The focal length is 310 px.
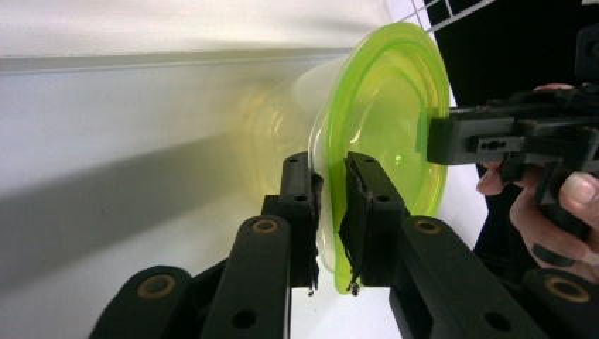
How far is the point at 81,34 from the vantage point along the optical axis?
10.6 cm

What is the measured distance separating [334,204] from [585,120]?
0.15 meters

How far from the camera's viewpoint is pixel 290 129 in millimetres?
171

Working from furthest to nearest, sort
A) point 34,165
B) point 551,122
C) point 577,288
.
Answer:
point 551,122 → point 34,165 → point 577,288

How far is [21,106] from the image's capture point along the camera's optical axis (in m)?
0.09

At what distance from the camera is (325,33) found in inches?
8.04

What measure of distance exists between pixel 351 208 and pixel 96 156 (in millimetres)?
89

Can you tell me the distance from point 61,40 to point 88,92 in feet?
0.06

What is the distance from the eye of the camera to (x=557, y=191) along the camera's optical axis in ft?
0.56

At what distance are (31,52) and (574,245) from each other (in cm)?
29.0

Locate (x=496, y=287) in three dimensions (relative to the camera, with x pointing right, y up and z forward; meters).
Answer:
(0.033, -0.020, 0.051)

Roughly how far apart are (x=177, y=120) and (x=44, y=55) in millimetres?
47

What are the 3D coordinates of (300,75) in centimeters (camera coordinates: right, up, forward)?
(0.1, 6.0, 19.6)

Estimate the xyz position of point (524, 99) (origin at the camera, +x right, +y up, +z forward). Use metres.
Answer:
(0.141, 0.043, 0.189)

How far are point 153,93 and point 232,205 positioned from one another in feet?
0.19

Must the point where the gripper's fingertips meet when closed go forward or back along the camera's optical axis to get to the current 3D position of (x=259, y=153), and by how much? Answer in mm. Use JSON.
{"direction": "forward", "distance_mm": 46}

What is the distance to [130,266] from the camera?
0.11 meters

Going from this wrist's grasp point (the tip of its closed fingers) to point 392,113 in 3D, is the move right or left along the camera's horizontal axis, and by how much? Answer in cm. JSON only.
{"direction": "right", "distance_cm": 3.5}

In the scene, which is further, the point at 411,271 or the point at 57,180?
the point at 57,180

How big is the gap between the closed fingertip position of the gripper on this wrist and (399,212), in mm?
40

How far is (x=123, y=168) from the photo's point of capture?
11.1 cm

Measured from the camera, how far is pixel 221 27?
0.14 m

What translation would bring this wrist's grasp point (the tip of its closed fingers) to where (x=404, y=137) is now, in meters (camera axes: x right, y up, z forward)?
(0.045, 0.023, 0.048)

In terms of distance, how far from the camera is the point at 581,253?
19.2 centimetres

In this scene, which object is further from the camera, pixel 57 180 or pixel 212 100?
pixel 212 100

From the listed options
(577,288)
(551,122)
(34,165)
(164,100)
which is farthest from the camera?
(551,122)
